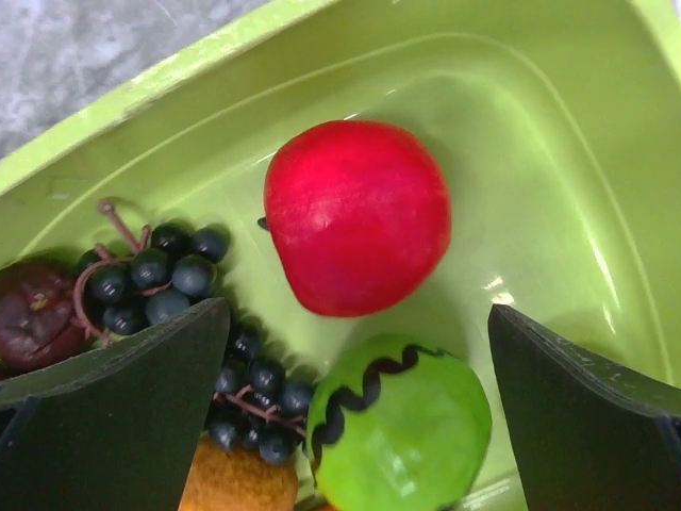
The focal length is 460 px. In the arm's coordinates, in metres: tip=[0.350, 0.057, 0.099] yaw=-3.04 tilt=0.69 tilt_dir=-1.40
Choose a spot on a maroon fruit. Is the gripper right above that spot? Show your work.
Maroon fruit: at (25, 327)
Where the gripper would land: (363, 296)
Offset right in the picture ≈ -0.152 m
Offset up in the picture ≈ -0.026 m
Picture right, in the arm's axes = (cos(yaw), sin(yaw)) = (cos(-3.04), sin(-3.04)) = (-0.995, -0.101)
Picture up, in the arm's axes = (-sin(yaw), cos(yaw)) = (0.101, -0.995)
Move = offset right × picture right + offset up × picture up = -0.152 × (-0.995, -0.101) + (-0.026) × (0.101, -0.995) = (0.149, 0.041) m
Target = tip + move = (0.350, 0.057) + (0.149, 0.041) = (0.499, 0.098) m
Distance to move = √(0.149² + 0.041²) = 0.155 m
Lined up (within 0.02 m)? 0.155 ≥ 0.02, so no
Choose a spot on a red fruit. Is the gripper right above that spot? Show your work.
Red fruit: at (356, 196)
Where the gripper would land: (363, 296)
Offset right in the picture ≈ -0.001 m
Offset up in the picture ≈ 0.036 m
Picture right, in the arm's axes = (cos(yaw), sin(yaw)) = (cos(-3.04), sin(-3.04)) = (-0.995, -0.101)
Picture up, in the arm's axes = (-sin(yaw), cos(yaw)) = (0.101, -0.995)
Move = offset right × picture right + offset up × picture up = -0.001 × (-0.995, -0.101) + 0.036 × (0.101, -0.995) = (0.005, -0.036) m
Target = tip + move = (0.350, 0.057) + (0.005, -0.036) = (0.355, 0.021) m
Distance to move = √(0.005² + (-0.036)²) = 0.036 m
Lined up (within 0.02 m)? 0.036 ≥ 0.02, so no
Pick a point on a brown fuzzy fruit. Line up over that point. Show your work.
Brown fuzzy fruit: at (235, 483)
Where the gripper would land: (363, 296)
Offset right in the picture ≈ -0.065 m
Offset up in the picture ≈ -0.107 m
Picture right, in the arm's axes = (cos(yaw), sin(yaw)) = (cos(-3.04), sin(-3.04)) = (-0.995, -0.101)
Picture up, in the arm's axes = (-sin(yaw), cos(yaw)) = (0.101, -0.995)
Move = offset right × picture right + offset up × picture up = -0.065 × (-0.995, -0.101) + (-0.107) × (0.101, -0.995) = (0.054, 0.113) m
Target = tip + move = (0.350, 0.057) + (0.054, 0.113) = (0.404, 0.170) m
Distance to move = √(0.054² + 0.113²) = 0.125 m
Lined up to begin with (within 0.02 m)? 0.125 ≥ 0.02, so no
